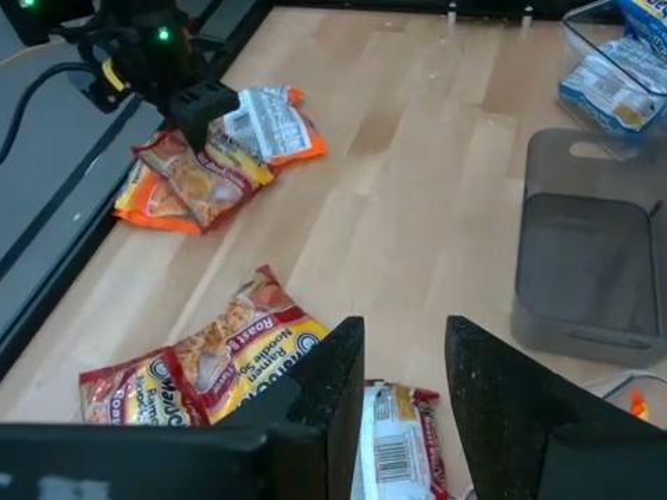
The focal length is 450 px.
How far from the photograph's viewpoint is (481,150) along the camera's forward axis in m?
0.516

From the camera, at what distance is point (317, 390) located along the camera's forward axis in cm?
6.8

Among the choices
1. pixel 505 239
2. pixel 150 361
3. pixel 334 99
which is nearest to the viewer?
pixel 150 361

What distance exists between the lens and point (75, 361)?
1.501 feet

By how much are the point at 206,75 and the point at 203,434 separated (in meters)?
0.477

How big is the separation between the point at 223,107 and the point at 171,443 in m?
0.433

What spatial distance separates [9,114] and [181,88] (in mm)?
2365

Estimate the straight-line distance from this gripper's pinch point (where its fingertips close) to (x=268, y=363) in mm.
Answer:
285

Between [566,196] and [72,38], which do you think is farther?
[566,196]

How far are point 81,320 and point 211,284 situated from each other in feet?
0.464

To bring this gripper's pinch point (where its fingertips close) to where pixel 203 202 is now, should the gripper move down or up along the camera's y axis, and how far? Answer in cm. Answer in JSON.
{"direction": "up", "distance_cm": 7.1}

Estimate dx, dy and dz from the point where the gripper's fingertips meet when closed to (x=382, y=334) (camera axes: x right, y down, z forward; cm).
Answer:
(2.9, 5.8, 30.6)

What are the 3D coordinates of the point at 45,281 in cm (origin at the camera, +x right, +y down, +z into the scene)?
(-30.9, 3.4, 49.9)

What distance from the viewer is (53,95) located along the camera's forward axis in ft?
7.536

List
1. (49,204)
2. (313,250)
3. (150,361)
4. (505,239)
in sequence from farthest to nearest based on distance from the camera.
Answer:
1. (49,204)
2. (313,250)
3. (505,239)
4. (150,361)

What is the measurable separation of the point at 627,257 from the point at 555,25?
0.389 metres

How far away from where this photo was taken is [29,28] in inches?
14.85

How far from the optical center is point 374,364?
0.400 metres

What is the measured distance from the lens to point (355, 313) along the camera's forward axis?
0.431 meters

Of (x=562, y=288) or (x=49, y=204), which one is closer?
(x=562, y=288)

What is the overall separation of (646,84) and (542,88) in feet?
0.451

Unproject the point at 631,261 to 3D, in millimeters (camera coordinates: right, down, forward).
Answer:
(282, 11, 407)

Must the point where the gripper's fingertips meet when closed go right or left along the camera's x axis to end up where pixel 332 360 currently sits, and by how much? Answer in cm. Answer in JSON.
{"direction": "left", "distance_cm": 1.7}

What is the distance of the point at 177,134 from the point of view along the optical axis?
0.513m

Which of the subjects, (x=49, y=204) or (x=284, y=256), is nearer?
(x=284, y=256)

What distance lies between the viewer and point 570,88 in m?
0.503

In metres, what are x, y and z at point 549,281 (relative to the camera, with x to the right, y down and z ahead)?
(0.204, 0.030, 0.412)
